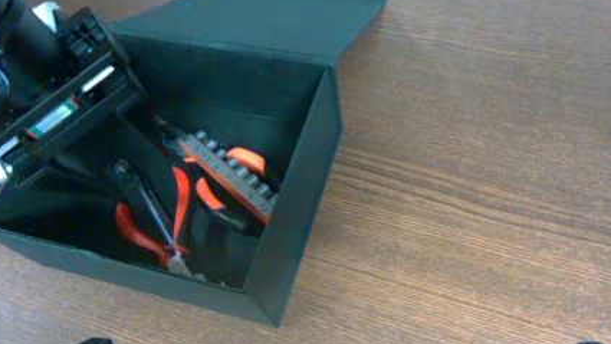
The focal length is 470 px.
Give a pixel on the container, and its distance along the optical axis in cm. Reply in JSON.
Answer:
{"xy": [296, 210], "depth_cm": 32.9}

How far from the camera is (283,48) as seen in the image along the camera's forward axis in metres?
0.369

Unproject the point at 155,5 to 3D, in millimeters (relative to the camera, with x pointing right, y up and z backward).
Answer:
(-166, 187, -547)

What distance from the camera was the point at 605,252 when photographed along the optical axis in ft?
1.068

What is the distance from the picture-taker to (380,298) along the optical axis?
0.335 m

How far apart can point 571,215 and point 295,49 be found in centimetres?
25.0

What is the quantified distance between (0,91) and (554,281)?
37.4 centimetres

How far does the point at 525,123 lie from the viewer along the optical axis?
1.294 ft

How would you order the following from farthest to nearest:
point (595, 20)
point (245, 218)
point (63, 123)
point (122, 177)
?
point (595, 20) → point (122, 177) → point (245, 218) → point (63, 123)

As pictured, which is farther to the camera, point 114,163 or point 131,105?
point 114,163

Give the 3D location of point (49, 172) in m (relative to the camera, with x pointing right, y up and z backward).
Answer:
(-0.161, 0.000, -0.308)

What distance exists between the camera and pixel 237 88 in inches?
16.13

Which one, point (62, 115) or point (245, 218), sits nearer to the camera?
point (62, 115)

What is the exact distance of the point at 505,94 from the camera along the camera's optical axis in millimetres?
413

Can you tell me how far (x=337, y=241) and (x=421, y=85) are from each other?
173 mm

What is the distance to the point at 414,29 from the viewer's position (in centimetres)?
47.2

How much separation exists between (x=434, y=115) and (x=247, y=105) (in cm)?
16.8

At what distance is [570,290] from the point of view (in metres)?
0.316
